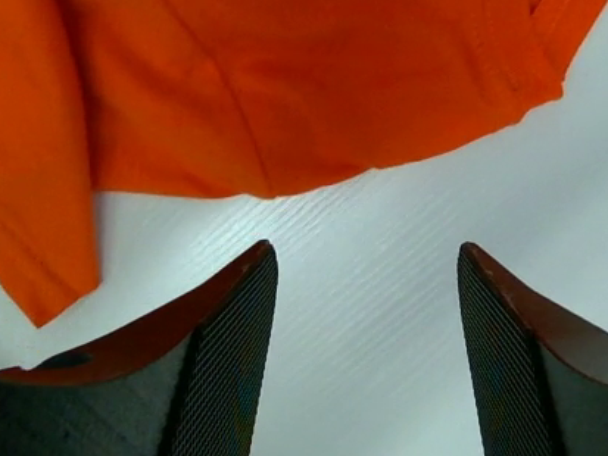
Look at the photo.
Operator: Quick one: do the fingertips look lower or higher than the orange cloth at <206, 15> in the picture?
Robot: lower
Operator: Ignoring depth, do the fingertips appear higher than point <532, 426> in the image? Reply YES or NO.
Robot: YES
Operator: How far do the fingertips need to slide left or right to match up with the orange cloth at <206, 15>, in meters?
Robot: 0.054 meters to the left
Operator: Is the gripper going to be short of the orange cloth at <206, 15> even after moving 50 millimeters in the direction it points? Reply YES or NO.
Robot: YES
